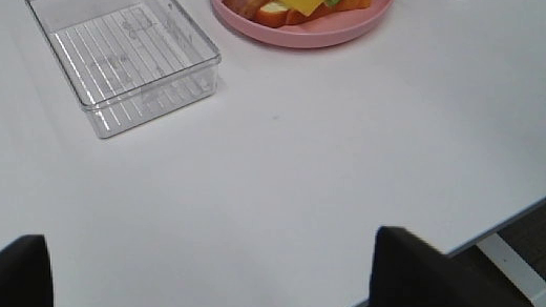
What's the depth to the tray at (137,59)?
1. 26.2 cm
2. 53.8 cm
2
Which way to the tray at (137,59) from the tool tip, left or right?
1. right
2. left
2
